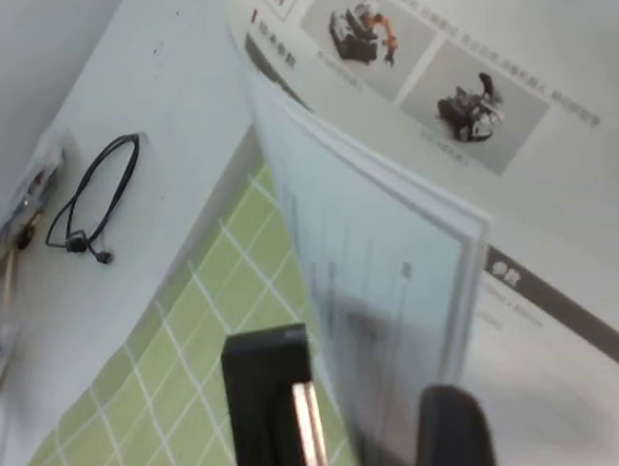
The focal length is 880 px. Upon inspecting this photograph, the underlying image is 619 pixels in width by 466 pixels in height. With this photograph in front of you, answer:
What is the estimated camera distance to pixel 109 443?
61.3 cm

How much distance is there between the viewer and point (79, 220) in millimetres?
898

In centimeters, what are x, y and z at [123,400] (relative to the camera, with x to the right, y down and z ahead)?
(-13.1, 11.8, 62.6)

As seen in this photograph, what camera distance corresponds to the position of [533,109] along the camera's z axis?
0.991ft

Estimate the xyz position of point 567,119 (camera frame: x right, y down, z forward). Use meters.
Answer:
(0.087, -0.038, 0.301)

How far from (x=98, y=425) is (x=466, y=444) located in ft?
1.893

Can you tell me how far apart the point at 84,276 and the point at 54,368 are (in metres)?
0.092

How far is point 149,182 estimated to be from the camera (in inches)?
31.15

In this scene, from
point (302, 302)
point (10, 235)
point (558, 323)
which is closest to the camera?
point (558, 323)

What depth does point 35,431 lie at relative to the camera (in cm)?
73.1

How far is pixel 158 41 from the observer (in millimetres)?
964

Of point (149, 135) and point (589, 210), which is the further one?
point (149, 135)

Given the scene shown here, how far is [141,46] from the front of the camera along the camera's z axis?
3.314ft

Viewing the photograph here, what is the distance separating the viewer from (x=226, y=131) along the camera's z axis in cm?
71.0

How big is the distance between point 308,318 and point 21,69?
752mm

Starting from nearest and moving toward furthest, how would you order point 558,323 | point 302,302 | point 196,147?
point 558,323 → point 302,302 → point 196,147

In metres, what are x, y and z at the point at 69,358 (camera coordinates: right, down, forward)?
(-0.201, 0.105, 0.745)

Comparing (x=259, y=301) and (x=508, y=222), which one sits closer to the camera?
(x=508, y=222)

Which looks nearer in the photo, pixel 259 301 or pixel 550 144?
pixel 550 144

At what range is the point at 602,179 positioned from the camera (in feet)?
0.984

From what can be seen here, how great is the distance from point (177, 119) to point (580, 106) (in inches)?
21.79

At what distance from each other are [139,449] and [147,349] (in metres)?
0.082

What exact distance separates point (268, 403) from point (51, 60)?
3.348 feet
